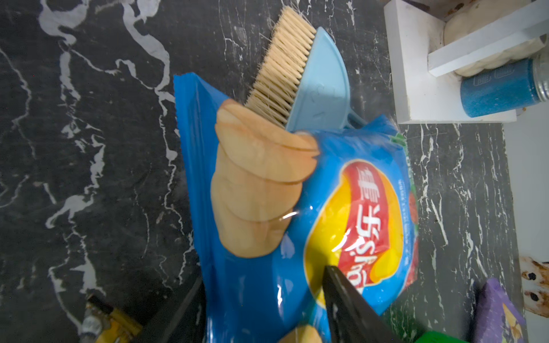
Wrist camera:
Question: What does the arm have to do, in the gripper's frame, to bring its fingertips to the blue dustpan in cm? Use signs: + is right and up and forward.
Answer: 5, 5, 13

